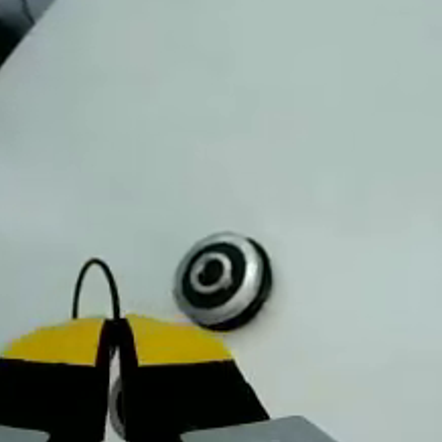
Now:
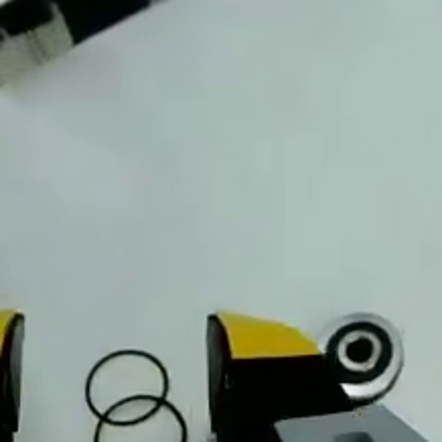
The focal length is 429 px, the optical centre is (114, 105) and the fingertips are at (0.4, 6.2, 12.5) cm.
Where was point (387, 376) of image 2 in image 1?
[247, 290]
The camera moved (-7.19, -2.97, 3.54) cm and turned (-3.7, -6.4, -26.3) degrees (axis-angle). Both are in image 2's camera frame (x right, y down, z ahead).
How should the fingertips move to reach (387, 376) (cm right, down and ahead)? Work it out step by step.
Same point in image 1: (247, 290)
Lens distortion: too large to triangulate
Depth by eye: about 12.2 cm
Right of the camera: about 11.1 cm
Down from the camera: about 11.0 cm
Offset = (right, down, depth) - fingertips = (11.1, 11.0, 12.2) - (0.4, 6.2, 12.5) = (10.7, 4.8, -0.3) cm
Would the fingertips close on that exact spot? no
